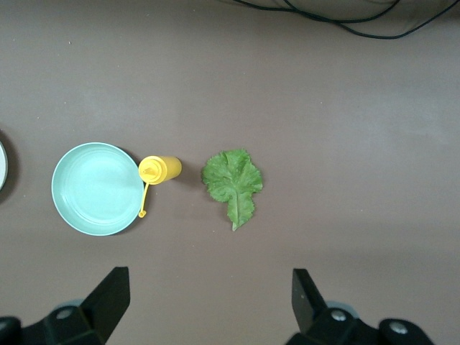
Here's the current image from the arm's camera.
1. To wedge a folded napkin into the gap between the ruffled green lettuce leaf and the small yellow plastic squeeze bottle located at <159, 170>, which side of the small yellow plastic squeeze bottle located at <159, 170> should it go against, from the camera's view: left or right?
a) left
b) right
b
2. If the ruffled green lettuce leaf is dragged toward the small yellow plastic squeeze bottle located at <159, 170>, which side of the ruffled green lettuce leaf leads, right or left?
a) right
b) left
b
